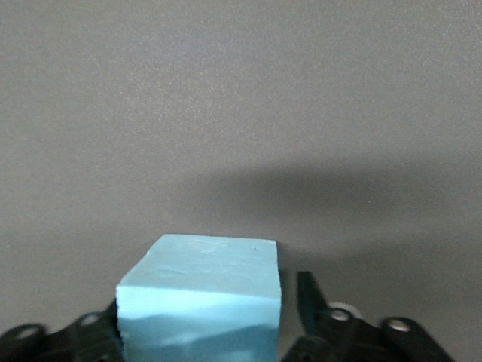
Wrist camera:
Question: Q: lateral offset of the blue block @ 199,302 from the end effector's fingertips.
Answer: 0.5 centimeters to the left

